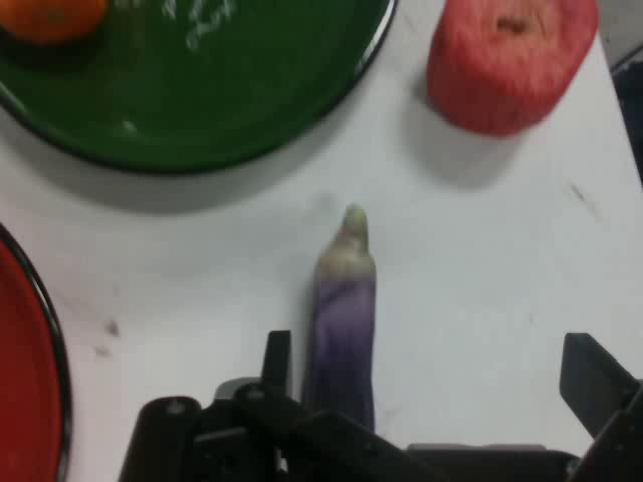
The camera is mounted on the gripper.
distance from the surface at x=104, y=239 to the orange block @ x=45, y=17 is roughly 10.8cm
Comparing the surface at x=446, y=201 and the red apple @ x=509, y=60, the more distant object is the surface at x=446, y=201.
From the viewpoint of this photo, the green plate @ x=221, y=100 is 30.7cm away.
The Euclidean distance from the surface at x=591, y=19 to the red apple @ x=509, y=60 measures 4.1cm.
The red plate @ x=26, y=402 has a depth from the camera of 28.3cm.
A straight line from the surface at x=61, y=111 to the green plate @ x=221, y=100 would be 7.6cm long.
